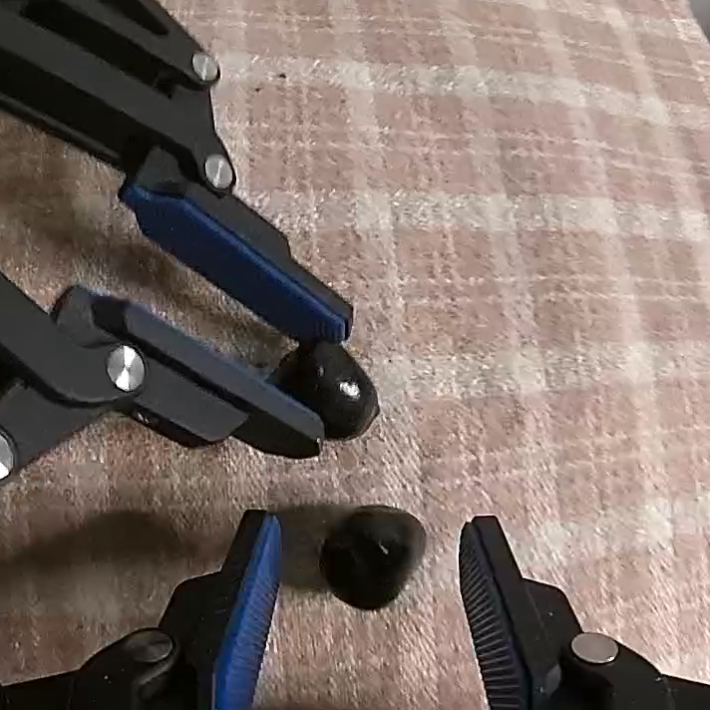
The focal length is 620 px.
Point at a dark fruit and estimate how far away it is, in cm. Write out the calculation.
Pixel: (372, 548)
Endpoints: (342, 599), (398, 509)
Size in the image = sqrt((398 - 342)^2 + (599 - 509)^2) = 106 px
Physical size: about 2.4 cm
Distance from the camera = focal length * physical size / size in the image = 620 * 2.4 / 106 = 14.0 cm
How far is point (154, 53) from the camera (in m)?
0.11
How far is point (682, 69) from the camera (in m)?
0.21
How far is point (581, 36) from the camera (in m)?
0.20
